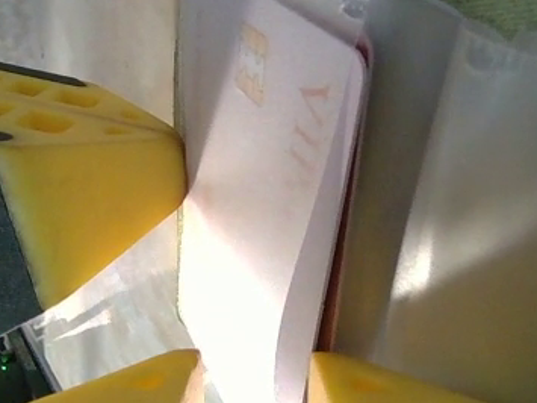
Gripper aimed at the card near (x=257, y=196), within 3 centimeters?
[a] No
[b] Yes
b
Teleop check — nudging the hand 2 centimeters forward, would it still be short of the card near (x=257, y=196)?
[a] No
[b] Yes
b
